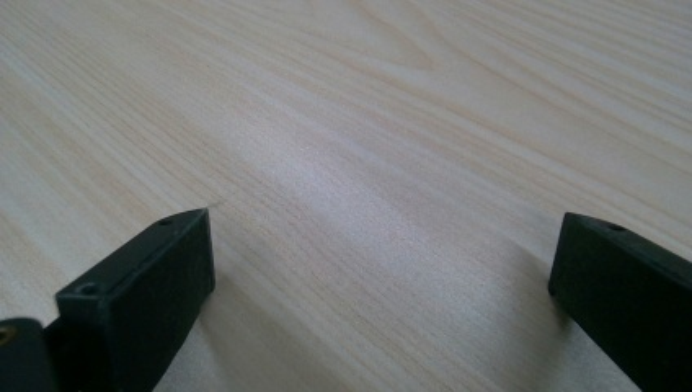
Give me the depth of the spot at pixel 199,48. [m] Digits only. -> 0.14
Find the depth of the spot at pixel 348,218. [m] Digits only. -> 0.11
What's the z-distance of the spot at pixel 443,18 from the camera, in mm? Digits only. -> 149
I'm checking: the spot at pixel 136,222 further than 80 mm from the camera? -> Yep
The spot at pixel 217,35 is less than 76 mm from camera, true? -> Nope
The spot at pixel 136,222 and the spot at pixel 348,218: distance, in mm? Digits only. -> 64
